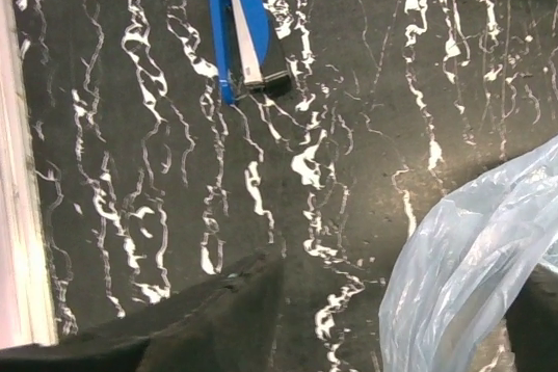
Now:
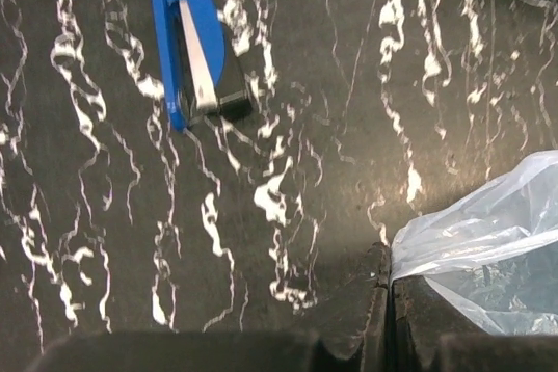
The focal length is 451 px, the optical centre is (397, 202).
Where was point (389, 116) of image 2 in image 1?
[413, 93]
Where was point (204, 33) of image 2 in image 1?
[251, 21]
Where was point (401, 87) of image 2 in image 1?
[424, 68]
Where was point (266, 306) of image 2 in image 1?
[301, 261]
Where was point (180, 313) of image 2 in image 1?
[226, 265]
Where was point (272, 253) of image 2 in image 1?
[307, 214]
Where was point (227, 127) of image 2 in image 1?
[269, 102]
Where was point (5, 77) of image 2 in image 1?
[84, 60]
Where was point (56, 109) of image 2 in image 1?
[125, 87]
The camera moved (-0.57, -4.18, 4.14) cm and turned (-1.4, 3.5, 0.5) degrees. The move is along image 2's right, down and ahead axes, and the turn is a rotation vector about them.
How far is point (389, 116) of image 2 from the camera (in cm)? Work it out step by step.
Match in image 1: (413, 93)
Lens distortion: small
Corrected for the turn = (413, 93) rotated by (1.4, -3.5, -0.5) degrees = (384, 81)
Parallax in y = 81 - 116 = -35 px
Pixels from centre = 81 - 202 = -121 px
Depth = (focal length × move down - pixels from centre × move ahead) / parallax = (451 × (-4.18) - (-121) × 4.14) / (-35) = (-1885.18 - (-500.94)) / (-35) = -1384.24 / (-35) = 39.5 cm
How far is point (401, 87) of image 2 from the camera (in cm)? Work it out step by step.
Match in image 1: (424, 68)
Lens distortion: small
Corrected for the turn = (424, 68) rotated by (1.4, -3.5, -0.5) degrees = (395, 56)
Parallax in y = 56 - 87 = -31 px
Pixels from centre = 56 - 202 = -146 px
Depth = (focal length × move down - pixels from centre × move ahead) / parallax = (451 × (-4.18) - (-146) × 4.14) / (-31) = (-1885.18 - (-604.44)) / (-31) = -1280.74 / (-31) = 41.3 cm
